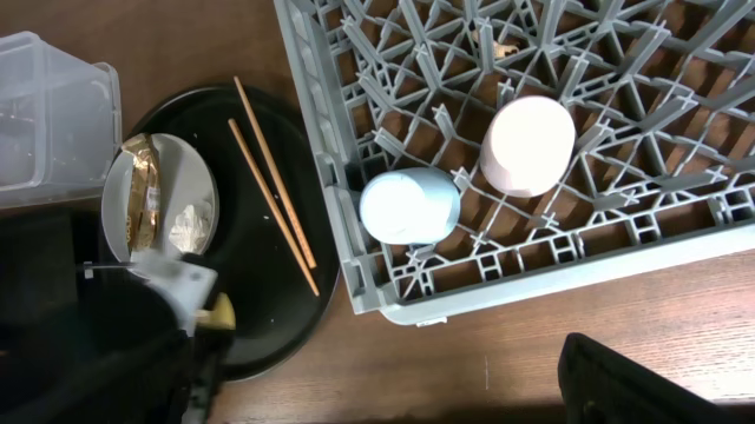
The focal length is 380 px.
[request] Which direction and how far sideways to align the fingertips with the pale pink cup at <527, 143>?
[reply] Something like 0.108 m to the right.
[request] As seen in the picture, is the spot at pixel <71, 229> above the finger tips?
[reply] Yes.
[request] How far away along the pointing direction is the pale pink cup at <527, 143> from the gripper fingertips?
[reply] Around 0.195 m to go.
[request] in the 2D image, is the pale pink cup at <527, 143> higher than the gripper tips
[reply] Yes.
